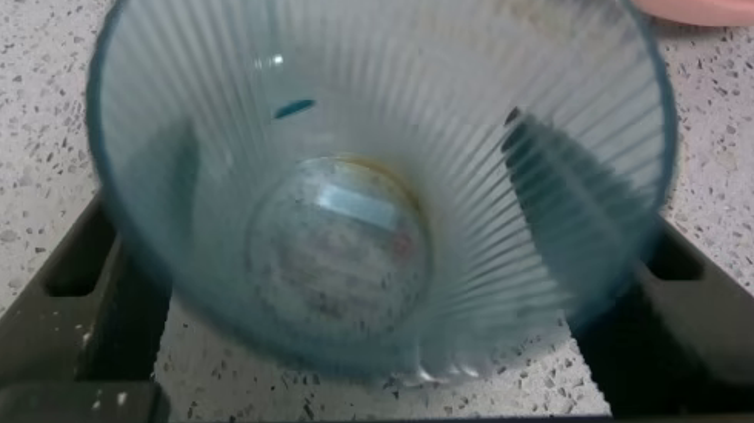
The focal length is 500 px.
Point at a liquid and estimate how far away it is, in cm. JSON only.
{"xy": [339, 242], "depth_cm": 15.8}
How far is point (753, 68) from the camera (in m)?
0.20
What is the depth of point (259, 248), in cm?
15.6
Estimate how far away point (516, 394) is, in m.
0.15
